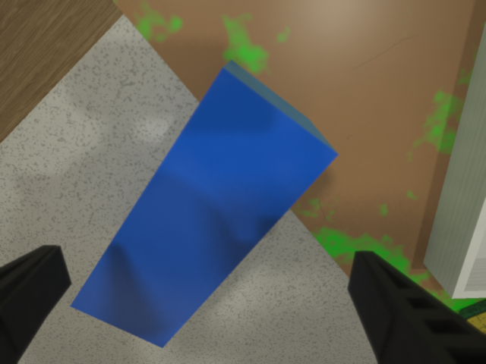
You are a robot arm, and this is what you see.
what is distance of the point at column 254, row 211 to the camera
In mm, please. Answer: 101 mm.
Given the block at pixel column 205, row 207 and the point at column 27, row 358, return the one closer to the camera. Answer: The block at pixel column 205, row 207.
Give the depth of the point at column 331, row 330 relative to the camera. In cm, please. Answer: 20.0 cm.
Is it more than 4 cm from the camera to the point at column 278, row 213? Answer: Yes.
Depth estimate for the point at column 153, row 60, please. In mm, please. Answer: 129 mm.
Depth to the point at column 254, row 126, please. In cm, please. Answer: 8.8 cm.
